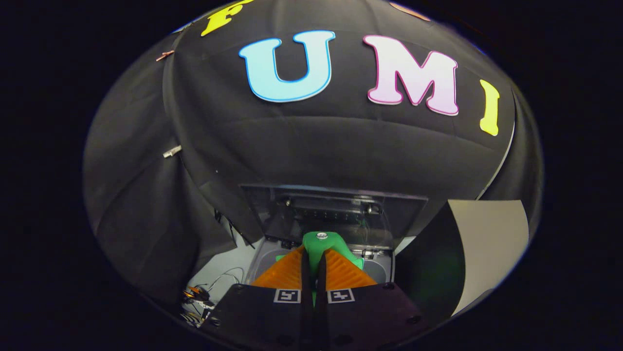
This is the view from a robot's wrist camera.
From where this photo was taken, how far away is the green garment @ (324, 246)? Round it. 0.14 metres
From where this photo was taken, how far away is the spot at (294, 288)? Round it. 0.07 metres
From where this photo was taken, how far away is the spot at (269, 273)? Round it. 0.09 metres
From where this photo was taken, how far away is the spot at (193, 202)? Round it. 0.76 metres
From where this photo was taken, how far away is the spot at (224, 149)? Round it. 0.62 metres
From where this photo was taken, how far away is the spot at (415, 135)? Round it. 0.46 metres
